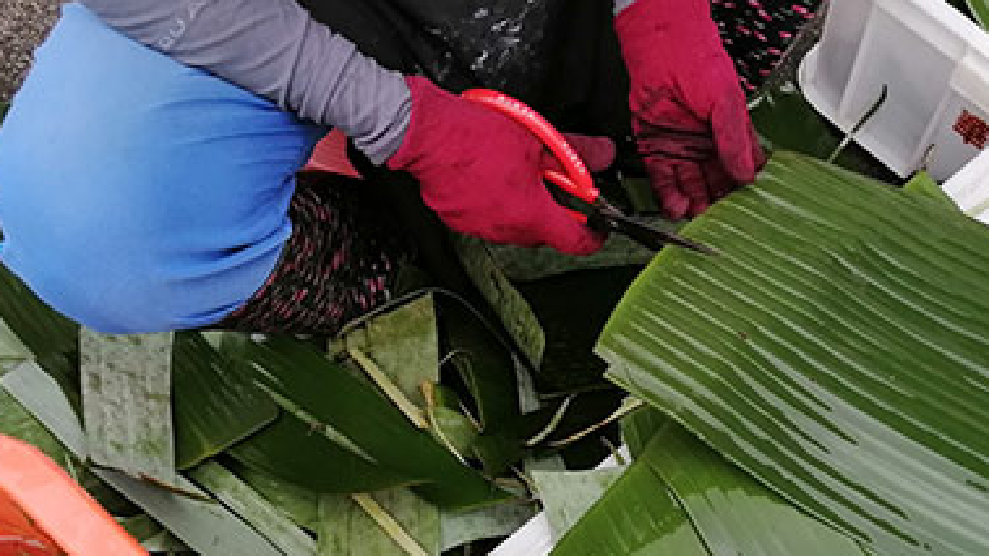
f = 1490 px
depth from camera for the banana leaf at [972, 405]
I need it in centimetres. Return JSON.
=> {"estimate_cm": 88.6}
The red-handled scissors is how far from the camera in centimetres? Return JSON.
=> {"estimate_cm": 100.0}
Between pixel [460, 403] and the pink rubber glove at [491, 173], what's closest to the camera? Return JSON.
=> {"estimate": "pink rubber glove at [491, 173]"}
